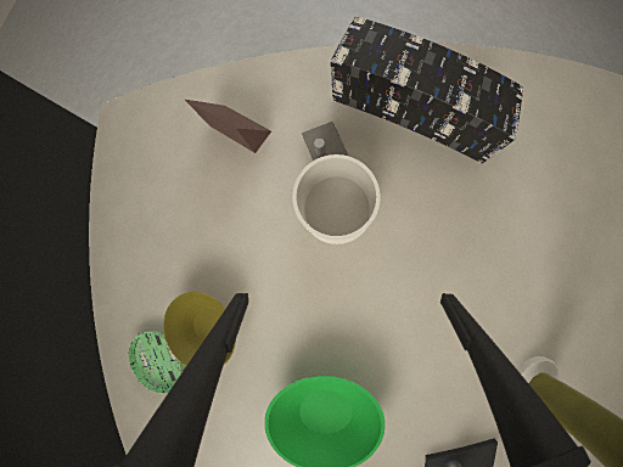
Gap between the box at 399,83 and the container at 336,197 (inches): 4
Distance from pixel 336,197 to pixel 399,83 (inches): 6
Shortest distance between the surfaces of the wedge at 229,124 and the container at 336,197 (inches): 4
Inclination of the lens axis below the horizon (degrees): 82
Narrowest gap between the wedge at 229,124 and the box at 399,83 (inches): 4
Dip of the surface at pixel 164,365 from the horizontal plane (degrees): 0
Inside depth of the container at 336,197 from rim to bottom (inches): 3
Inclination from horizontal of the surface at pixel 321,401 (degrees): 0
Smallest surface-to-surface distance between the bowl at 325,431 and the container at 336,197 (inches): 6
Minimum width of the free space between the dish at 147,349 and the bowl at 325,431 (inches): 5
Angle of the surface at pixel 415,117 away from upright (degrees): 0
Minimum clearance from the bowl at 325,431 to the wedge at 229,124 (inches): 12
